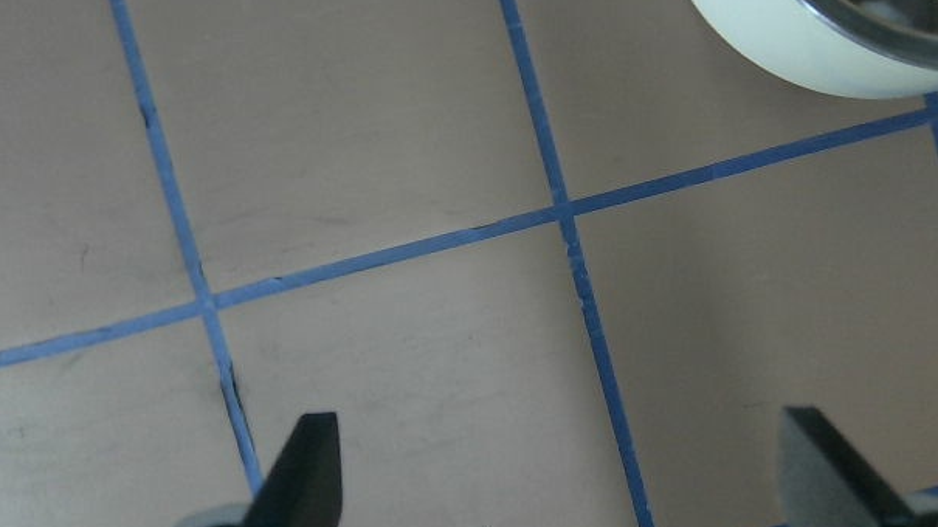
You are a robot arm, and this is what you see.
Input: Should you shift left or right to be lined up with the pot near 772,27?
Output: Right.
Input: Would the hand remain short of the pot near 772,27 following a 0.4 metres forward move along its axis? Answer yes or no.
Output: No.
